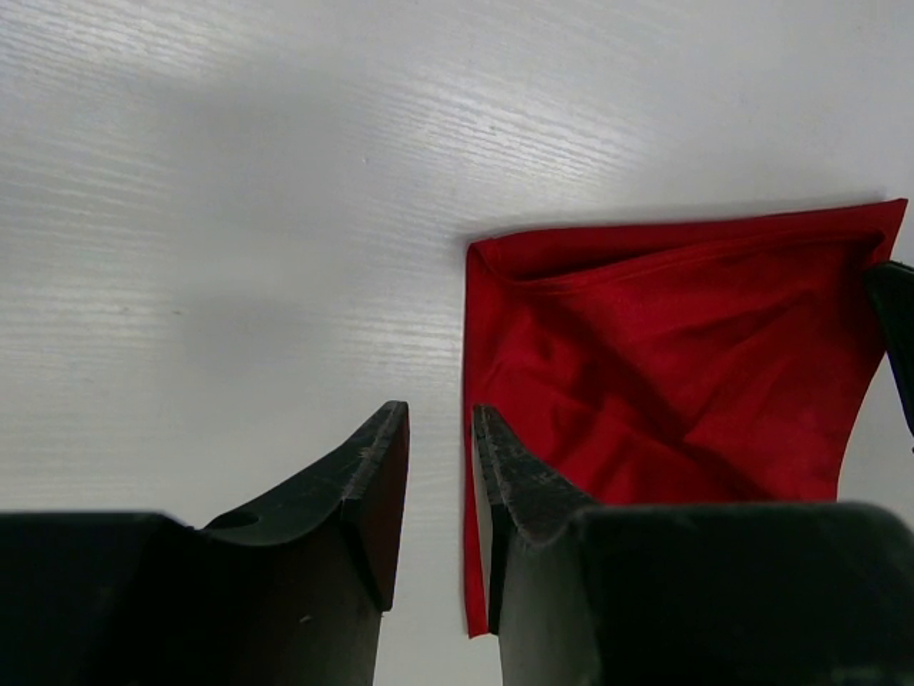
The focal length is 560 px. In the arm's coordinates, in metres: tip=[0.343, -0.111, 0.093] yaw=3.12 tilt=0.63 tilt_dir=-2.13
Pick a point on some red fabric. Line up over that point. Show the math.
Red fabric: pixel (677, 363)
Going straight down, the gripper lands at: (372, 322)
Gap right in the image ≈ 0.155 m
Gap up in the image ≈ -0.039 m
Image right, in the arm's axes = (cos(yaw), sin(yaw)) = (cos(3.12), sin(3.12)) = (-1.000, 0.022)
Image up, in the arm's axes = (-sin(yaw), cos(yaw)) = (-0.022, -1.000)
Move = gap right * image right + gap up * image up = 0.155 * (-1.000, 0.022) + (-0.039) * (-0.022, -1.000) = (-0.154, 0.042) m
Target = tip + move = (0.343, -0.111) + (-0.154, 0.042) = (0.189, -0.069) m
Length of the move = sqrt((-0.154)^2 + 0.042^2) = 0.160 m
Lined up before the move (within 0.02 m)? 0.160 >= 0.02, so no
